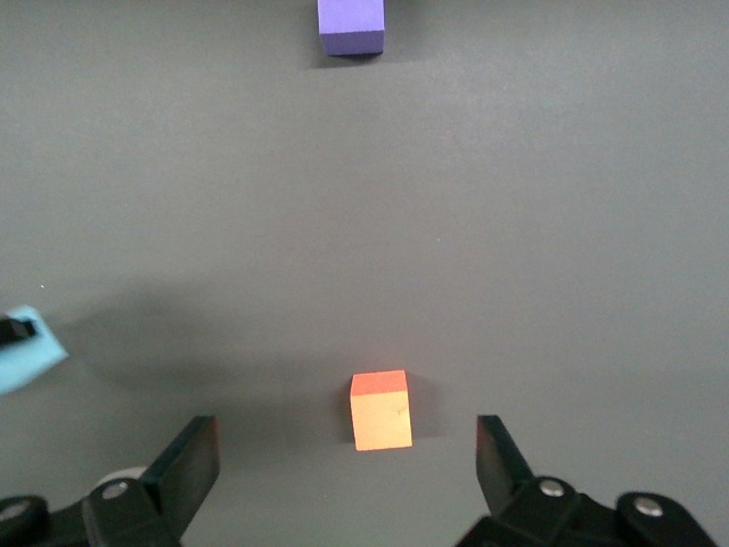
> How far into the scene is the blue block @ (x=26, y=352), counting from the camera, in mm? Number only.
428
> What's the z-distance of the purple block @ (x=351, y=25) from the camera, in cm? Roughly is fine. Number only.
41
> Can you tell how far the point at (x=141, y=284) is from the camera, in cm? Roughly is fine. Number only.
51
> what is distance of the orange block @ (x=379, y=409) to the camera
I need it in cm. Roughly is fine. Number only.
46
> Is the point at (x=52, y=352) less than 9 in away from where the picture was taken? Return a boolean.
false
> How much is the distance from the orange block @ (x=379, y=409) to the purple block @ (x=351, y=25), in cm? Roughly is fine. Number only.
38
